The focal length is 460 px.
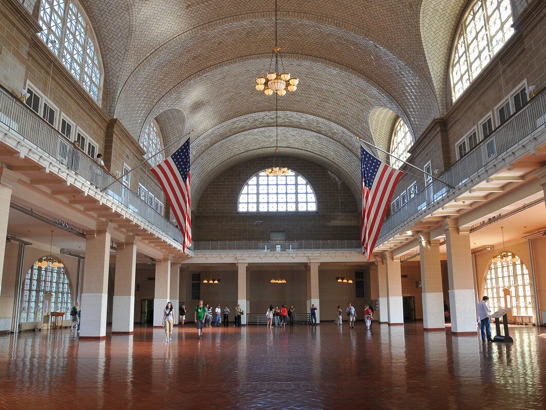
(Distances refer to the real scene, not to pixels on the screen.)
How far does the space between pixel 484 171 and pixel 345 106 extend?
654 inches

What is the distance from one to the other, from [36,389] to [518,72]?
15.1 metres

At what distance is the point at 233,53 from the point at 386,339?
16065 millimetres

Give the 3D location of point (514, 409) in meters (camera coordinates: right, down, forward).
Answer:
(2.78, 2.34, 5.30)

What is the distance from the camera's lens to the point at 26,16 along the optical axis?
13.2m

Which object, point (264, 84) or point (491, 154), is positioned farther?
point (264, 84)

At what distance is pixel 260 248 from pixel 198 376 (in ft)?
88.9

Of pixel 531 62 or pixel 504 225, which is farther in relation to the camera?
pixel 504 225

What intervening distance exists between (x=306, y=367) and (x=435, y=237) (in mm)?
13822

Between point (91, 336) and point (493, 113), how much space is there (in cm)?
1710

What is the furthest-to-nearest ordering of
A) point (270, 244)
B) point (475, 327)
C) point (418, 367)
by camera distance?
point (270, 244) > point (475, 327) > point (418, 367)

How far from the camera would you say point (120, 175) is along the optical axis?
21.2m

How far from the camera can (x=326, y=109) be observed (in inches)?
1204

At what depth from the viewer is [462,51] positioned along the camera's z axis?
19.0m

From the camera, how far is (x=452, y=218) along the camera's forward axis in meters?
18.9

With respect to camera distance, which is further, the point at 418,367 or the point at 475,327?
the point at 475,327

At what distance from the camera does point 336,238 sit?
1581 inches

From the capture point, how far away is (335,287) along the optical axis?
133 feet

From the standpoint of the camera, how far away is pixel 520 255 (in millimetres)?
26148

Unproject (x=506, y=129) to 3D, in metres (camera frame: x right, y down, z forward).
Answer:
(6.56, -2.11, 12.99)

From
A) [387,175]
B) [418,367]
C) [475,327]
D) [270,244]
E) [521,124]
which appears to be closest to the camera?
[418,367]

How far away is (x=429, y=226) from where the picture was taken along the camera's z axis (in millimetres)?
20987

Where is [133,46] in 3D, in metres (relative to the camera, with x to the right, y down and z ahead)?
(-5.97, -6.79, 19.93)
